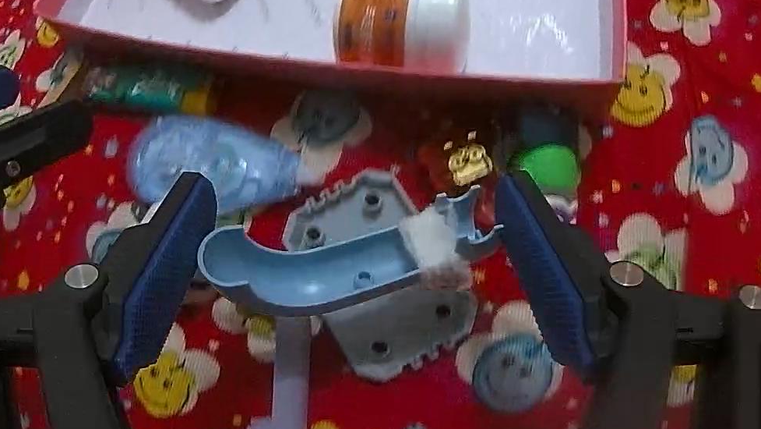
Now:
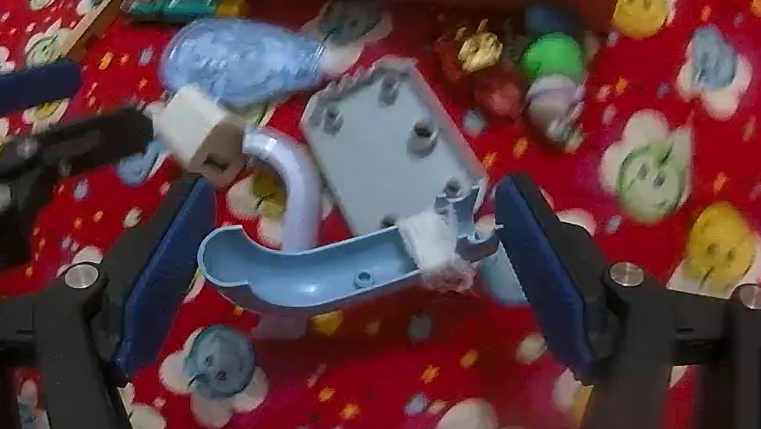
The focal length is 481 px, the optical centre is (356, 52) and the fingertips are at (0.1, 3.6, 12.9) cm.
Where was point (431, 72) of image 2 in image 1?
[417, 182]
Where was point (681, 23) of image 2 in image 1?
[679, 111]
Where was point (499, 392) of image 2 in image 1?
out of view
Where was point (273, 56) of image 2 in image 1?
[247, 164]
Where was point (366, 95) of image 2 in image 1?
[349, 208]
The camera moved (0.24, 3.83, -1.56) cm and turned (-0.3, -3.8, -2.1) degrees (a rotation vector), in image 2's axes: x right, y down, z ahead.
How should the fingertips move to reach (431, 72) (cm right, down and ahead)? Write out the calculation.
Match in image 1: (417, 182)
Lens distortion: small
Corrected for the turn = (417, 182) rotated by (0.3, 3.8, 2.1) degrees = (445, 183)
Disparity in y = 183 - 72 = 111 px
Pixels from centre = 183 - 52 = 131 px
Depth = (focal length × move down - pixels from centre × move ahead) / disparity = (481 × 3.83 - 131 × (-1.56)) / 111 = (1842.23 - (-204.36)) / 111 = 2046.59 / 111 = 18.4 cm
Right of the camera = (x - centre x) × depth / focal length = (431 - 356) × 18.4 / 481 = 2.9 cm
Down from the camera = (y - centre y) × depth / focal length = (72 - 52) × 18.4 / 481 = 0.8 cm
From the fingertips = (right, down, depth) - fingertips = (2.9, 0.8, 18.4) - (0.1, 3.6, 12.9) = (2.8, -2.8, 5.5) cm
Between the fingers? no
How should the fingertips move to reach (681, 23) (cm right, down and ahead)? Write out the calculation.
Match in image 1: (679, 111)
Lens distortion: too large to triangulate
Estimated depth ≈ 16.2 cm
Right of the camera ≈ 13.2 cm
Down from the camera ≈ -1.2 cm
From the fingertips = (right, down, depth) - fingertips = (13.2, -1.2, 16.2) - (0.1, 3.6, 12.9) = (13.1, -4.8, 3.3) cm
Between the fingers? no
